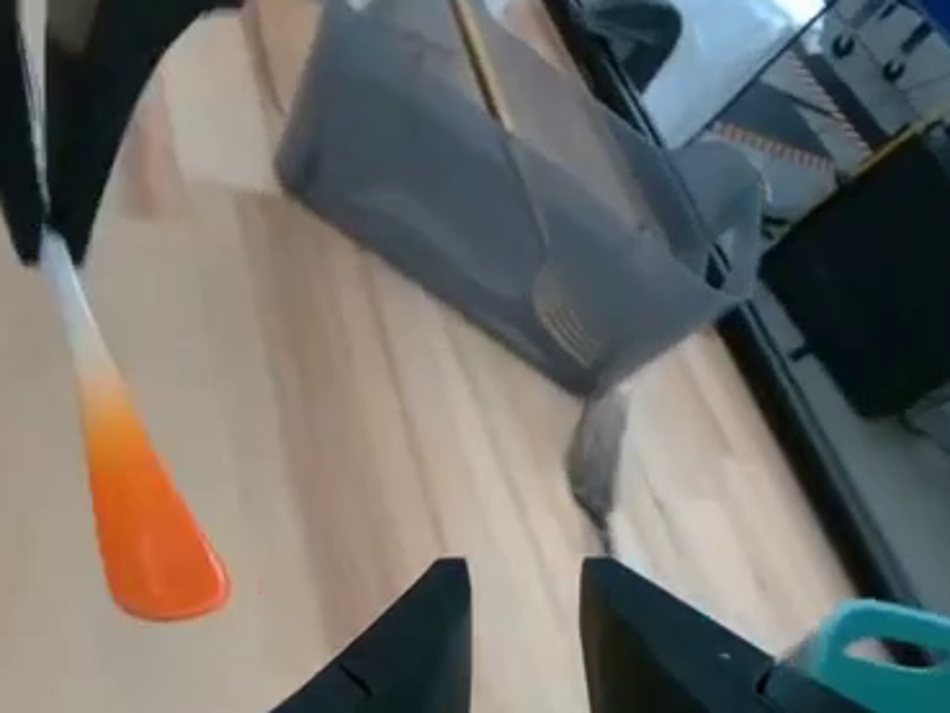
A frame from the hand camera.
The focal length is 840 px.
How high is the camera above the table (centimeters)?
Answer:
Approx. 22.0 centimeters.
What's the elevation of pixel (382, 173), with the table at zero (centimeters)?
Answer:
Approx. 3.3 centimeters.
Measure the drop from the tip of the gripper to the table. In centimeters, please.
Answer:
Approx. 13.9 centimeters.
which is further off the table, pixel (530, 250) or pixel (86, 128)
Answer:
Pixel (86, 128).
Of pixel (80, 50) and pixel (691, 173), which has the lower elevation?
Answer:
Pixel (691, 173).
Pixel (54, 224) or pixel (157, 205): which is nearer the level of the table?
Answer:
Pixel (157, 205).
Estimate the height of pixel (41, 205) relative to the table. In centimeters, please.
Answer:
Approx. 6.4 centimeters.
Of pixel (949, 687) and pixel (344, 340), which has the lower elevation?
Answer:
Pixel (344, 340).
